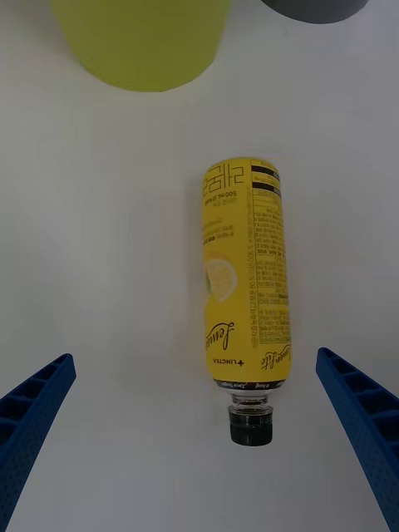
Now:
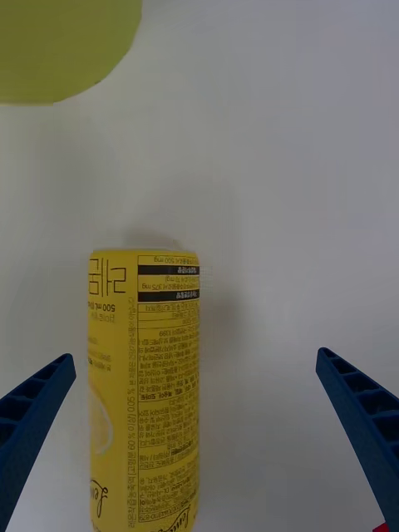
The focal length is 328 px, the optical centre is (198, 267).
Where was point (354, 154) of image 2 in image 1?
[366, 131]
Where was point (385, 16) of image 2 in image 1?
[373, 54]
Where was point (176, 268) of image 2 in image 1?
[272, 172]
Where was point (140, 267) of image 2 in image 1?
[252, 166]
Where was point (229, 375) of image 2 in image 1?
[297, 276]
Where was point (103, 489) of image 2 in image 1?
[229, 324]
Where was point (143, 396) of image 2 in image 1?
[259, 251]
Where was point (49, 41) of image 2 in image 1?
[185, 39]
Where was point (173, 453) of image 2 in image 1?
[279, 296]
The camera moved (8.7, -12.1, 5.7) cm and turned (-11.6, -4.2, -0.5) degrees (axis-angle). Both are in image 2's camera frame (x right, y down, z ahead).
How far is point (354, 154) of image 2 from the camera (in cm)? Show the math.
Match in image 1: (366, 131)
Lens distortion: small
Without the rotation = (366, 131) rotated by (11.6, 4.2, 0.5) degrees = (422, 38)
Parallax in y = 38 − 154 = -116 px
Pixels from centre = 38 − 267 = -229 px
Depth = (focal length × move down − pixels from centre × move ahead) ÷ parallax = (328 × (-12.1) − (-229) × 5.7) ÷ (-116) = (-3968.8 − (-1305.3)) ÷ (-116) = -2663.5 ÷ (-116) = 23.0 cm
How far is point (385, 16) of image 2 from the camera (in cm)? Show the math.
Match in image 1: (373, 54)
Lens distortion: small
Without the rotation = (373, 54) rotated by (11.6, 4.2, 0.5) degrees = (444, -69)
Parallax in y = -69 − 16 = -85 px
Pixels from centre = -69 − 267 = -336 px
Depth = (focal length × move down − pixels from centre × move ahead) ÷ parallax = (328 × (-12.1) − (-336) × 5.7) ÷ (-85) = (-3968.8 − (-1915.2)) ÷ (-85) = -2053.6 ÷ (-85) = 24.2 cm
